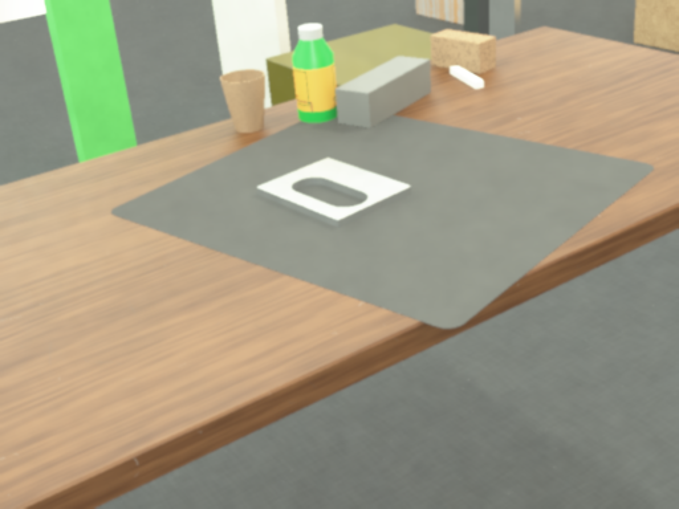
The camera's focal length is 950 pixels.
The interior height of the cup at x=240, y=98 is 6.4 cm.
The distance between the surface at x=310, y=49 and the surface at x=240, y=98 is 10.7 cm.
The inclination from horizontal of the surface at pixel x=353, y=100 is 90°.
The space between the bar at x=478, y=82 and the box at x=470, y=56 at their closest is 0.7 cm.
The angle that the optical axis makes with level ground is 27°.
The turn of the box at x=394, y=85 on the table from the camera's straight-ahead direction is 37°.
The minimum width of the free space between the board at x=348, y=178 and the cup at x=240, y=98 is 16.1 cm.
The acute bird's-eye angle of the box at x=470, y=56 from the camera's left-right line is 45°.
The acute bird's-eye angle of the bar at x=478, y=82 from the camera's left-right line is 71°.
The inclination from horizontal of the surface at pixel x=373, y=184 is 0°.
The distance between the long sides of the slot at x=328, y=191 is 4.4 cm.
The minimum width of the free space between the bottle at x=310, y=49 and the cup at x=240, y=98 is 3.8 cm.
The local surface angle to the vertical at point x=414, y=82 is 0°.
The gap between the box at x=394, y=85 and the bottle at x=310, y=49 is 1.6 cm.
